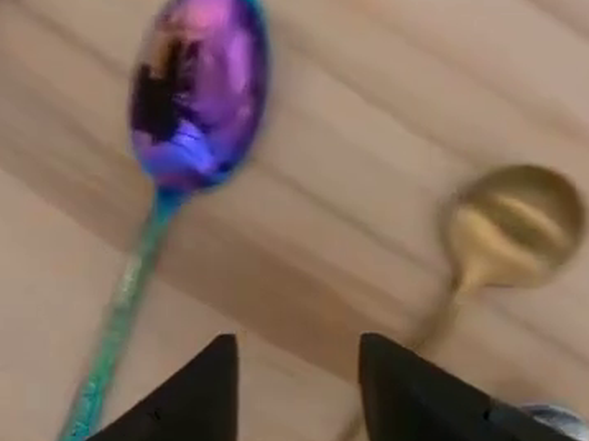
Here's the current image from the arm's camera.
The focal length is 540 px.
the iridescent spoon seen at 199,96 horizontal offset from tool tip: Left by 3 centimetres
the gold spoon seen at 514,232 side-to-side offset: Right by 7 centimetres
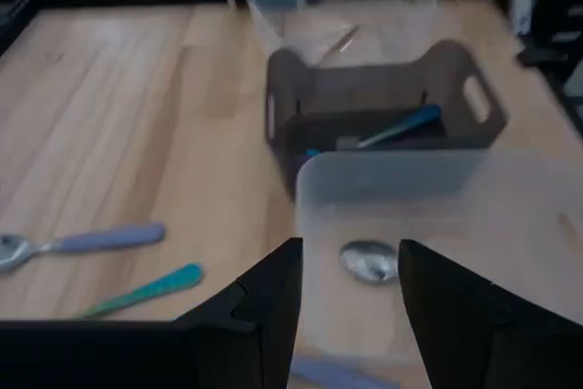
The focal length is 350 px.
the teal-handled spoon seen at 185,277 horizontal offset from tool tip: Left by 13 centimetres
the silver spoon seen at 4,250 side-to-side offset: Left by 28 centimetres
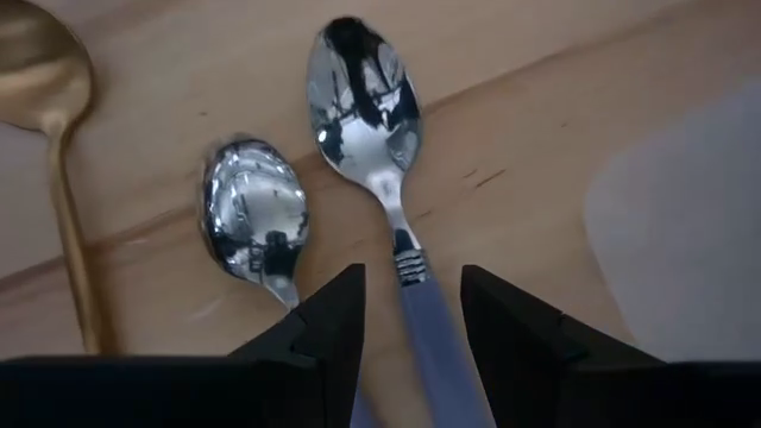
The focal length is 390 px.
the gold spoon seen at 45,65 horizontal offset from tool tip: Left by 12 centimetres
the silver spoon seen at 255,213 side-to-side offset: Left by 5 centimetres
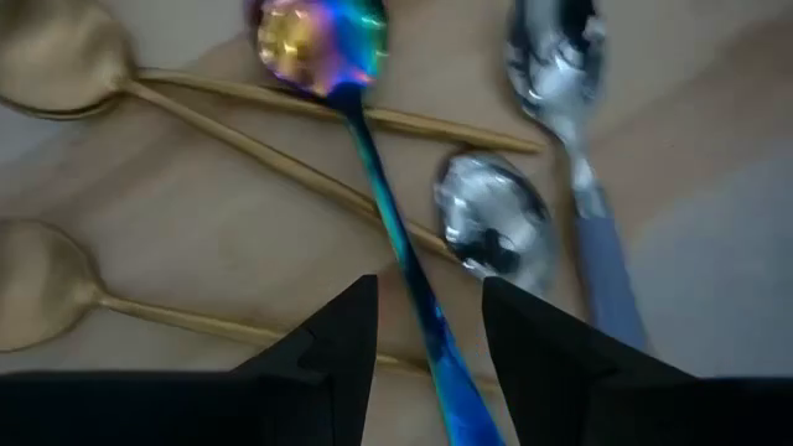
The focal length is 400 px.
the iridescent spoon seen at 320,36 horizontal offset from tool tip: Left by 3 centimetres
the gold spoon seen at 67,72 side-to-side offset: Left by 11 centimetres
